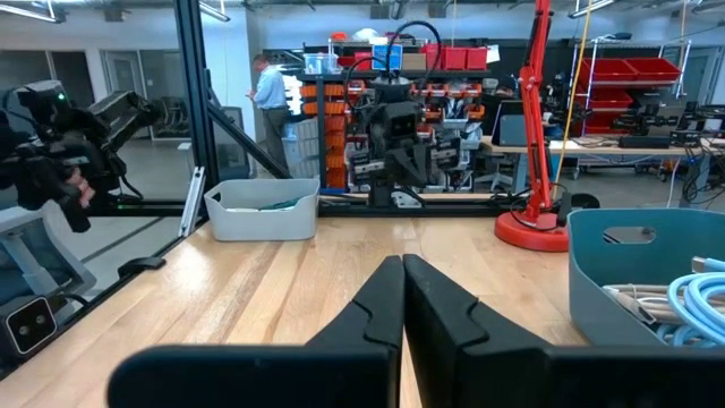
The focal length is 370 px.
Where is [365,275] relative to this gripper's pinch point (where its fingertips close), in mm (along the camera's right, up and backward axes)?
(-9, -80, -410)

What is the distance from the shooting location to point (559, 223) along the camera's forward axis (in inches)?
24.26

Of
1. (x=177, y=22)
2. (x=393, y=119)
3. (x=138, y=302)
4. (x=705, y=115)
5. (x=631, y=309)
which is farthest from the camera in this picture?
(x=705, y=115)

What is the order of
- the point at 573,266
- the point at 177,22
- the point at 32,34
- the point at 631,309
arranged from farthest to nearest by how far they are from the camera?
the point at 32,34 > the point at 177,22 > the point at 573,266 > the point at 631,309

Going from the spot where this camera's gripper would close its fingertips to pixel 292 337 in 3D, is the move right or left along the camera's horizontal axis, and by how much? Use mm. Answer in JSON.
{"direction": "left", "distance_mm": 86}

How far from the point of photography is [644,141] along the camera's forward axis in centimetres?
222.0

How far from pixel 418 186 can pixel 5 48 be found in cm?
621.2

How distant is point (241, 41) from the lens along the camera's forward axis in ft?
14.40

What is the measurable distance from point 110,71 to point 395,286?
5.89 metres

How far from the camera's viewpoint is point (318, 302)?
1.490ft

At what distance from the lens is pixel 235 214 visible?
59.5cm

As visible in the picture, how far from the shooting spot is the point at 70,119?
572 millimetres

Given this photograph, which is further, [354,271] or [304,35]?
[304,35]

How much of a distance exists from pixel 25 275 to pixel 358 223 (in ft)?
3.22

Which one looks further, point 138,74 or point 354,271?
point 138,74

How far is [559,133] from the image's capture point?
8.179ft

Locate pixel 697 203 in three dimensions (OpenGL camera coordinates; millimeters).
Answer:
(2220, 21, -2412)

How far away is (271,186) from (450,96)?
6.019ft

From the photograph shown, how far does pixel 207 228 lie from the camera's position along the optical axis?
2.326 feet

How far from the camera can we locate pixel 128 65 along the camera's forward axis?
4.66m

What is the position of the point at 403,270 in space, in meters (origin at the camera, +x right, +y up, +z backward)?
(0.010, -0.016, -0.092)

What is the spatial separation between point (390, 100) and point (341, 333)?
59.3 centimetres

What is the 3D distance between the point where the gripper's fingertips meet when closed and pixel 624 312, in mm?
292

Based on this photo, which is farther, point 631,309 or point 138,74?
point 138,74

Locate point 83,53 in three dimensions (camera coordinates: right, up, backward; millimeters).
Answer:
(-3556, 1933, -4583)

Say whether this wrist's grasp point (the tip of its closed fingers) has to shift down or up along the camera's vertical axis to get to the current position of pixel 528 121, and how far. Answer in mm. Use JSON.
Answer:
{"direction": "up", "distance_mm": 172}

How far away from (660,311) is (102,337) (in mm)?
537
